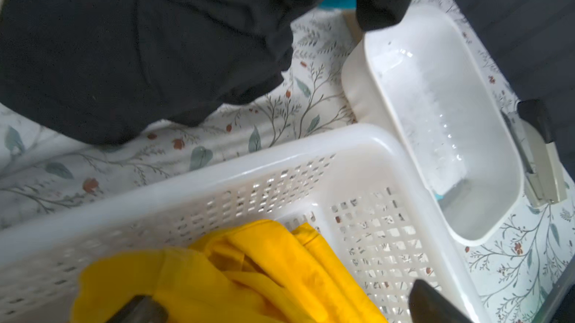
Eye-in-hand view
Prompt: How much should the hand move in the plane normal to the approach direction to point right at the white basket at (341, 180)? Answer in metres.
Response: 0.050 metres right and 0.035 metres down.

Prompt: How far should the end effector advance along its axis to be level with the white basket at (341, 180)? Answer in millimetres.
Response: 127 millimetres.

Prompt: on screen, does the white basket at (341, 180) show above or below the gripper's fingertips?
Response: Above.

